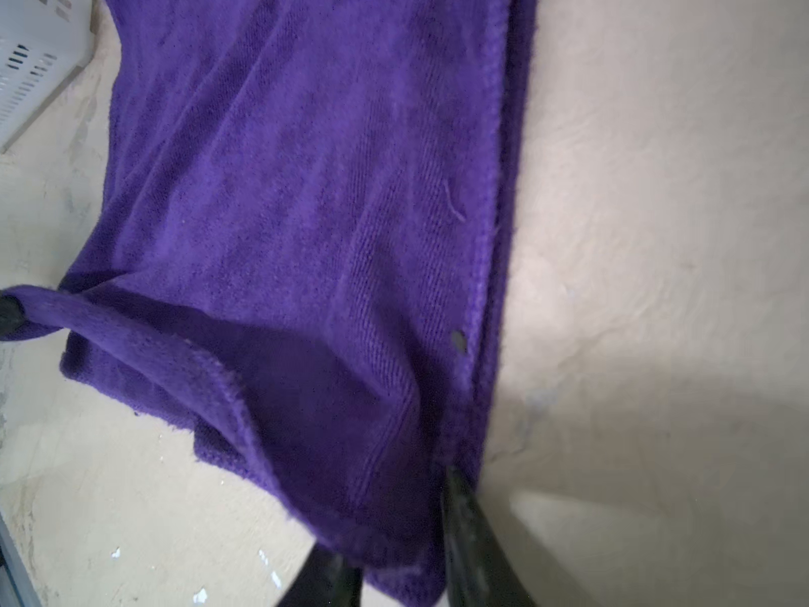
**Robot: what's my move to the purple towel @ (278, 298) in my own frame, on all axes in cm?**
4.6 cm to the left, 3.1 cm up and 5.2 cm forward

